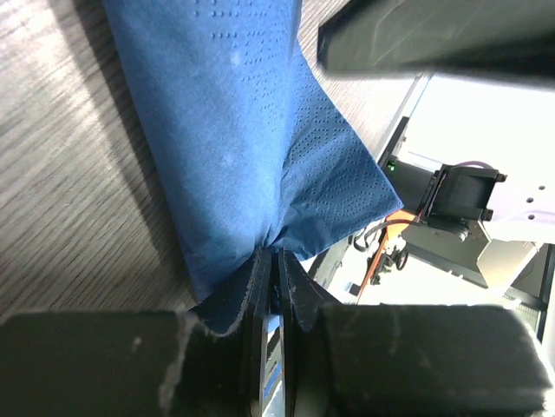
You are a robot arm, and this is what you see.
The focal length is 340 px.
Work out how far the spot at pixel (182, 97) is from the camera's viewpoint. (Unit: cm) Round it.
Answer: 7cm
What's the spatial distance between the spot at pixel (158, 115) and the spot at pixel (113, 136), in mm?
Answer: 10mm
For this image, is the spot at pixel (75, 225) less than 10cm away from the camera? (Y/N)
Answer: Y
